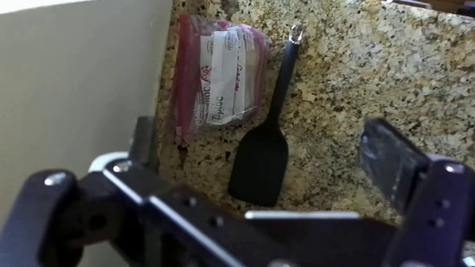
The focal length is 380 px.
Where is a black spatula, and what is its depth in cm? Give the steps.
Location: (259, 161)
Opposite edges: (250, 203), (295, 25)
Size in pixels = sqrt((295 - 250)^2 + (203 - 25)^2) = 184 px
Physical size ≈ 35.9 cm
Distance from the camera = focal length * physical size / size in pixels = 380 * 35.9 / 184 = 74.1 cm
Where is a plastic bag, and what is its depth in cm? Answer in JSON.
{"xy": [220, 74], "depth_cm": 63.7}
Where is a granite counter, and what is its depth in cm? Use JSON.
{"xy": [373, 53], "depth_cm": 64.0}
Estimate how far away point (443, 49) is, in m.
0.613
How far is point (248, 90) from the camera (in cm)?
66.9
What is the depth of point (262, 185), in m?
0.751
